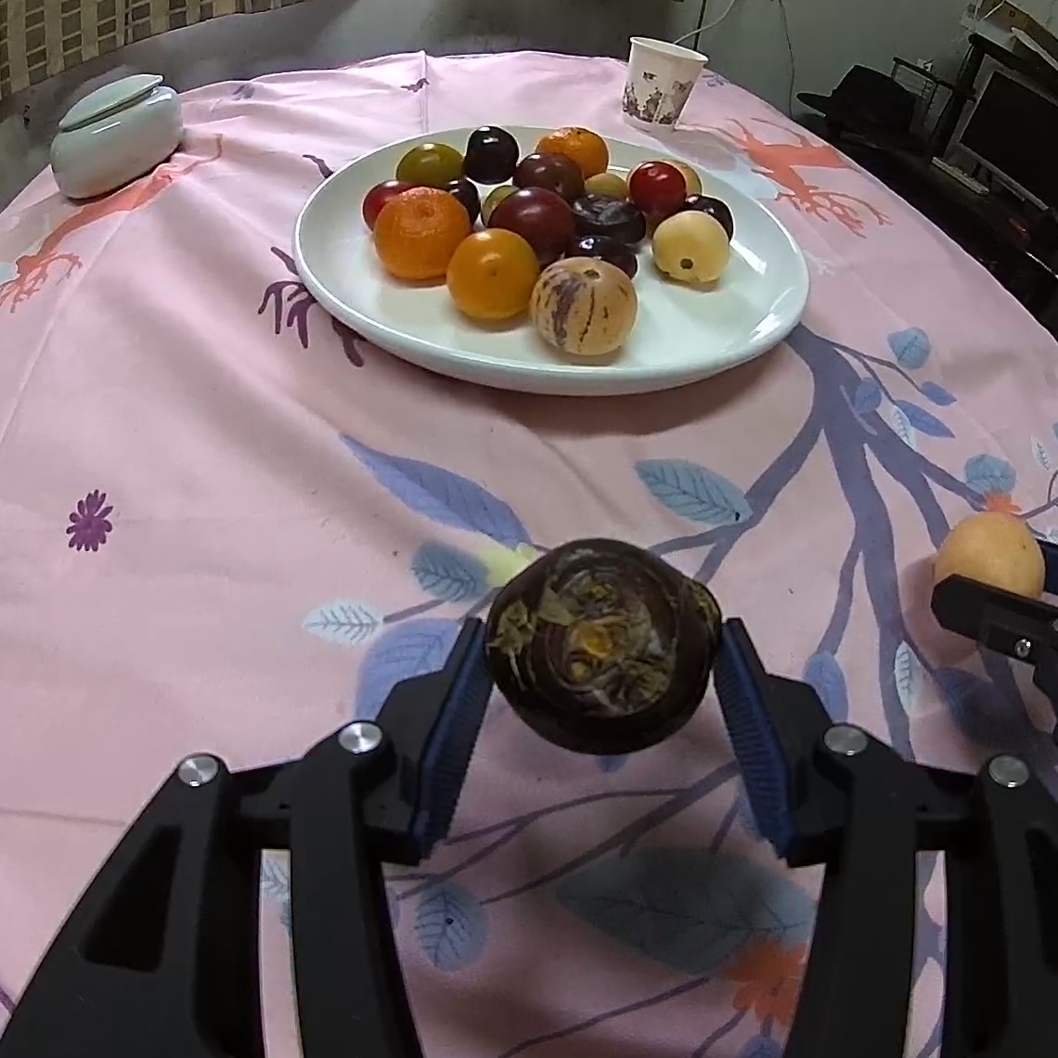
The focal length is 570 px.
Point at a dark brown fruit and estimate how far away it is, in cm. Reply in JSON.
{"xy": [603, 642], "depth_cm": 10.4}
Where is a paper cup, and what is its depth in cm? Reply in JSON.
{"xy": [660, 69], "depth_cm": 39.9}
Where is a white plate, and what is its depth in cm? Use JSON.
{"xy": [686, 337], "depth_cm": 25.2}
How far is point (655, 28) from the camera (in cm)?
93.8
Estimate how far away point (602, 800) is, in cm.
13.3
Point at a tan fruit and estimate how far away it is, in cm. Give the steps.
Pixel: (583, 303)
Edges: (530, 307), (637, 307)
Apparent size = 637 − 530 = 107 px
Real size ≈ 4.1 cm
Distance = focal length × real size / apparent size = 570 × 4.1 / 107 = 21.8 cm
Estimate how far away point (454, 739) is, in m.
0.086
